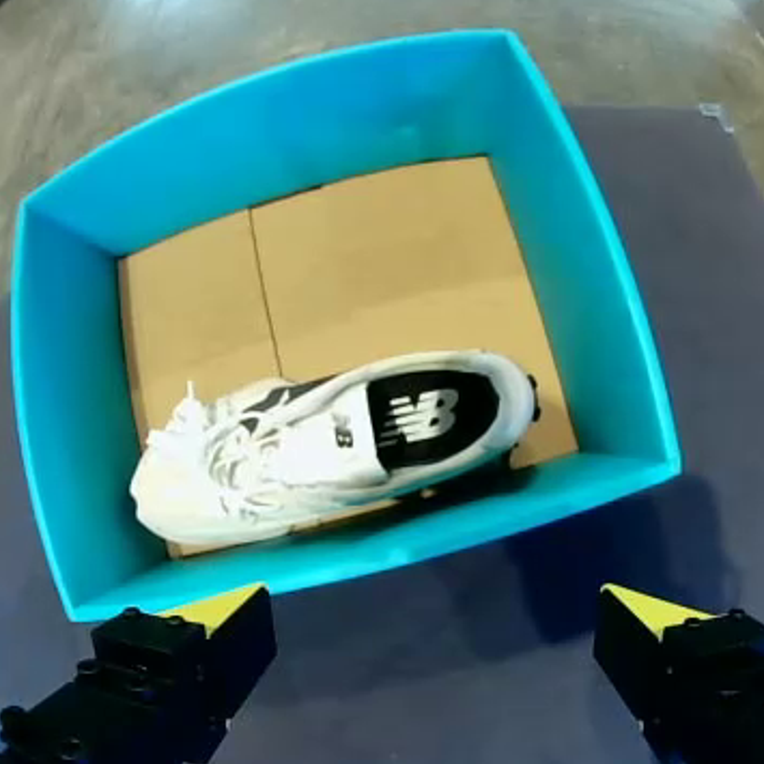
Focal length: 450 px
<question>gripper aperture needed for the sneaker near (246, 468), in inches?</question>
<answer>~2.8 inches.</answer>
